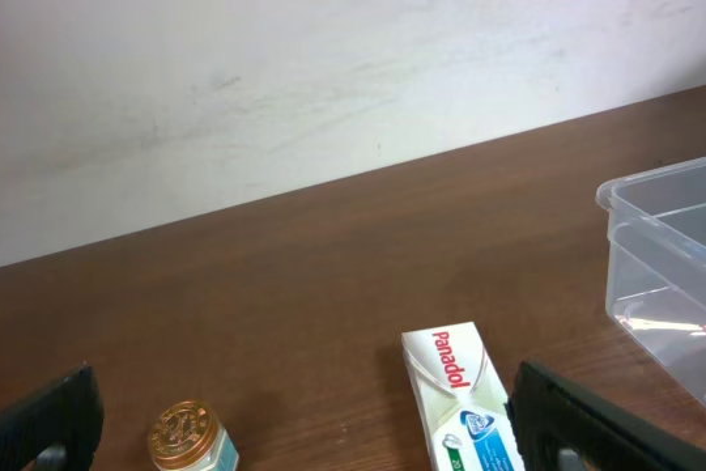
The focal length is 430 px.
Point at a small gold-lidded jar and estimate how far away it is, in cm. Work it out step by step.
Location: (191, 445)
Opposite edges: (149, 435), (226, 435)
Apparent size = 226 - 149 = 77 px
Physical size ≈ 4.4 cm
Distance from the camera = focal length * physical size / apparent size = 430 * 4.4 / 77 = 24.6 cm
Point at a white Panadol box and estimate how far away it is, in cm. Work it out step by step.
Location: (458, 387)
Opposite edges: (420, 413), (504, 391)
Apparent size = sqrt((504 - 420)^2 + (413 - 391)^2) = 87 px
Physical size ≈ 4.9 cm
Distance from the camera = focal length * physical size / apparent size = 430 * 4.9 / 87 = 24.2 cm
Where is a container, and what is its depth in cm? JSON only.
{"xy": [664, 203], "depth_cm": 27.7}
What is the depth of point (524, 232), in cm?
41.7
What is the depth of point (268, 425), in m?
0.29
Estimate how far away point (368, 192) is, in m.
0.57
